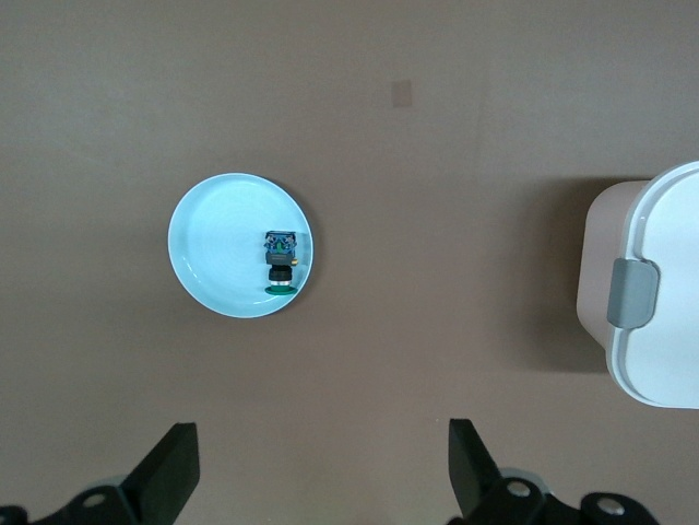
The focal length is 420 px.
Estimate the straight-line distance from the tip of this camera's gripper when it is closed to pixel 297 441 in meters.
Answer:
0.49

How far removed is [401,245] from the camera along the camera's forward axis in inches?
21.17

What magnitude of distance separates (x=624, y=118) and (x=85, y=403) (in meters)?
0.81

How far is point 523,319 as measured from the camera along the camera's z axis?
0.55 m

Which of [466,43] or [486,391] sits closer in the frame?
[466,43]

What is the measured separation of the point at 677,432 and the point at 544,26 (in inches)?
22.08

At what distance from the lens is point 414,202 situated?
1.719 ft

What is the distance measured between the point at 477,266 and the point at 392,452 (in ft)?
0.97

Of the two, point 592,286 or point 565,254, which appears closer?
point 592,286

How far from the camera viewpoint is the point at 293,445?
2.018 feet

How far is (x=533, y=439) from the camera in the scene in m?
0.59

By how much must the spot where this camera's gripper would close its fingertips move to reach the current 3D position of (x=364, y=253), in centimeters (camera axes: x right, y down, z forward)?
(2.5, -8.0, 37.8)

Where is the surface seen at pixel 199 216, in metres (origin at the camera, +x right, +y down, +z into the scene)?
(-0.195, -0.065, 0.537)

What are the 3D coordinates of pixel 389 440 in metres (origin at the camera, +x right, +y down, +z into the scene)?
(0.052, 0.248, 0.605)

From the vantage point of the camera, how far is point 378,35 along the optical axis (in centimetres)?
48.1

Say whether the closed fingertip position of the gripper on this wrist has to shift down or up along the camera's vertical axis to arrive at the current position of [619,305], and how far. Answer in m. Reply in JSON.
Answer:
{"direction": "up", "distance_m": 0.027}

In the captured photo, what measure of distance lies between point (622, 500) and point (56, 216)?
65.3 centimetres

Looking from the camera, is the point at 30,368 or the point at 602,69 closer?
the point at 602,69

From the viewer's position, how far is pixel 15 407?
623mm

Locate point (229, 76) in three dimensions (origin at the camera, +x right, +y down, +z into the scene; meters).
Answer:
(-0.146, -0.227, 0.500)

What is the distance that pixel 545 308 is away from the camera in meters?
0.55

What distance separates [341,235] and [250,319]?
169mm

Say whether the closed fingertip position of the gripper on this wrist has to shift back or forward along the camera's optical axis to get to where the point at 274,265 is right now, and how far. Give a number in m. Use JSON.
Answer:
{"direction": "forward", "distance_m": 0.364}

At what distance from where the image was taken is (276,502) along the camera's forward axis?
64.0 centimetres

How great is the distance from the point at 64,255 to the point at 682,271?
2.317 feet
